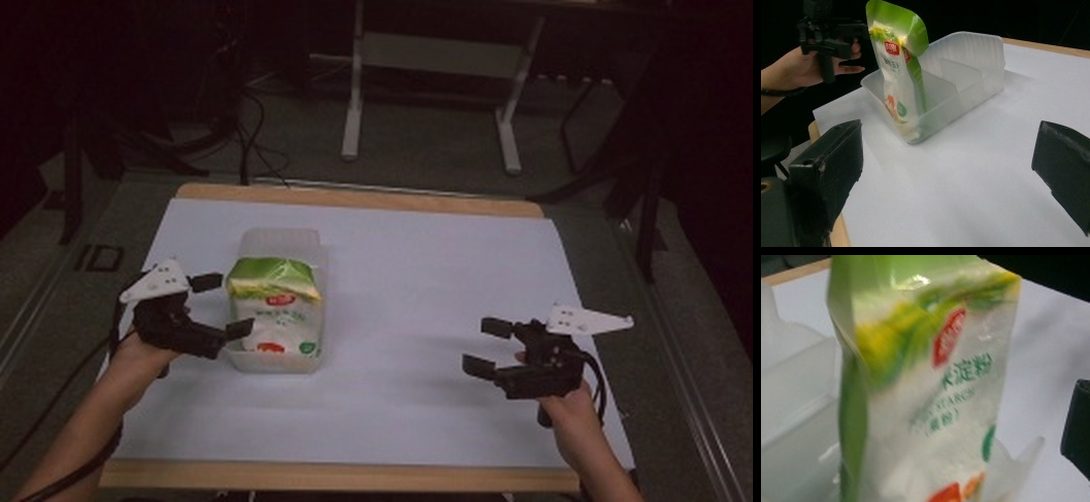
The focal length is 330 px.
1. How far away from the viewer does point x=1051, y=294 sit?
Around 0.615 meters.
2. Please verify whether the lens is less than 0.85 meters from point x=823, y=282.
Yes
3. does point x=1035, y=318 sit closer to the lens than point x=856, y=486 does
No
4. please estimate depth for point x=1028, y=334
That's 0.482 meters.
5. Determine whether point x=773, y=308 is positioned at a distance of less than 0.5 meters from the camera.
Yes
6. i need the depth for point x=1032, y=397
Approximately 0.368 meters.
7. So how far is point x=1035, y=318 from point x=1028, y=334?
About 0.054 meters, straight-line.
